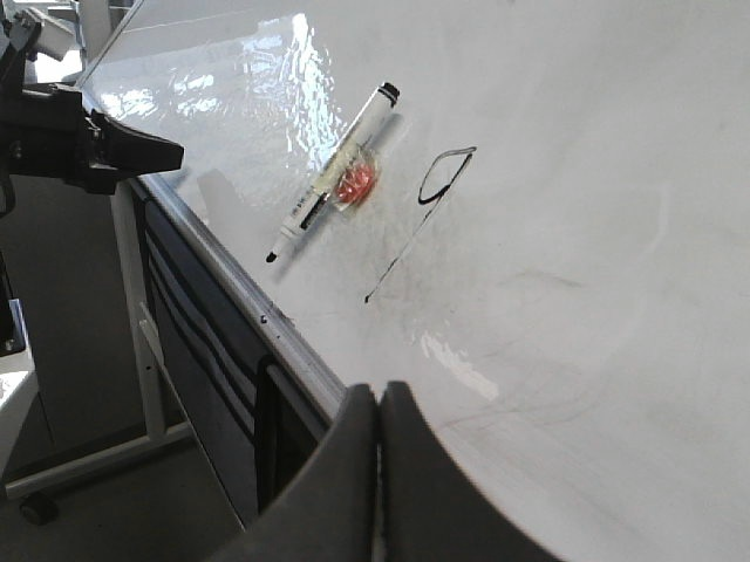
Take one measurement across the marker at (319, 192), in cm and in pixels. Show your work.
Physical span ~ 13.9 cm
Edges: (272, 261), (393, 87)
Apparent span = sqrt((393 - 272)**2 + (261 - 87)**2) = 212 px
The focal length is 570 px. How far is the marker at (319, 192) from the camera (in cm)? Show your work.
Distance from the camera = focal length * physical span / apparent span = 570 * 13.9 / 212 = 37.4 cm
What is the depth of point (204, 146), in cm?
53.6
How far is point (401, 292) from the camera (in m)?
0.32
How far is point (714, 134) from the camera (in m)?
0.25
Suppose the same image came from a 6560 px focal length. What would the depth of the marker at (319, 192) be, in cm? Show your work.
Distance from the camera = focal length * physical span / apparent span = 6560 * 13.9 / 212 = 430.1 cm
